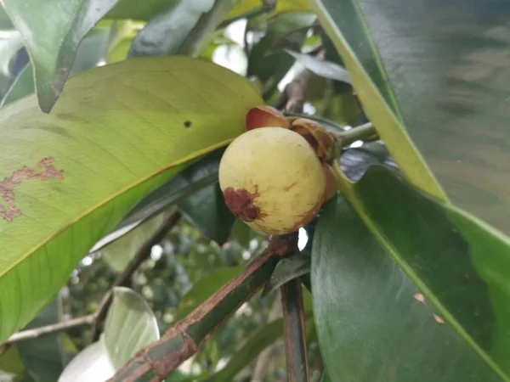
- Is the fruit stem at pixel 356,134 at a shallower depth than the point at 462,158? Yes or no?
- no
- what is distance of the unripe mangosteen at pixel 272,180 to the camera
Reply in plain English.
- From the viewpoint of this photo, the unripe mangosteen at pixel 272,180 is 31.0 cm away.
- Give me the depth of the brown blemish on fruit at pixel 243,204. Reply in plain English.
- The distance between the lens and the brown blemish on fruit at pixel 243,204 is 31.4 cm.
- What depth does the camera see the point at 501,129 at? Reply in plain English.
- The distance between the lens and the point at 501,129 is 29.5 cm.
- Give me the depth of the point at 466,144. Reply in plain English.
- Along the camera's viewing axis, the point at 466,144 is 29.6 cm out.
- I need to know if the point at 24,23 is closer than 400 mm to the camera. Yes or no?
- yes
